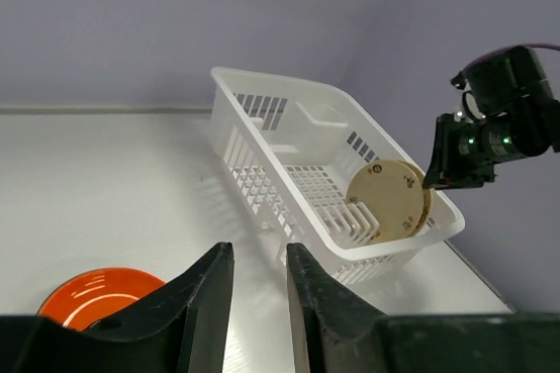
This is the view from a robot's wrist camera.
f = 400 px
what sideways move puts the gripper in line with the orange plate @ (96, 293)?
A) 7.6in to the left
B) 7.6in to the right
A) 7.6in to the left
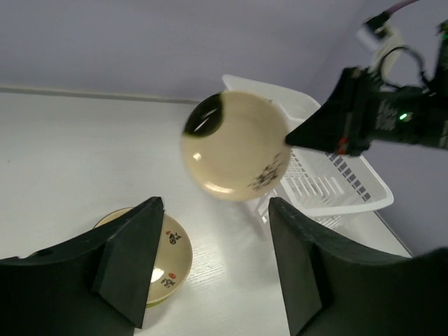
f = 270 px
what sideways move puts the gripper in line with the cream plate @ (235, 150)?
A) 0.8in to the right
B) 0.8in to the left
A) 0.8in to the right
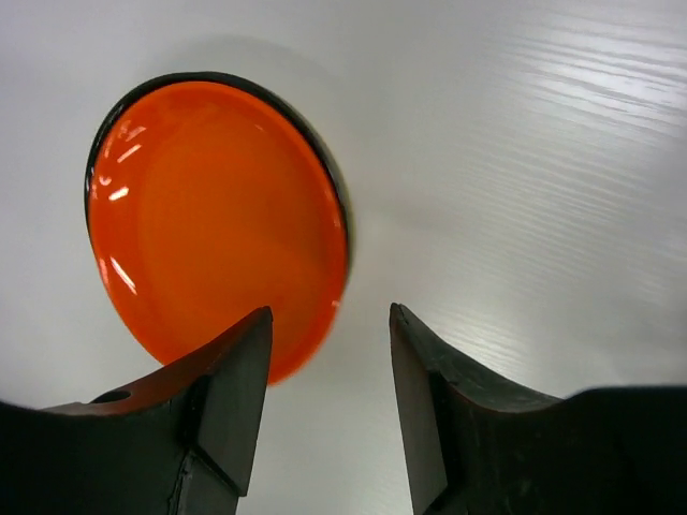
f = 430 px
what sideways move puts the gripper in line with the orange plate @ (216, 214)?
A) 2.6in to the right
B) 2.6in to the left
B) 2.6in to the left
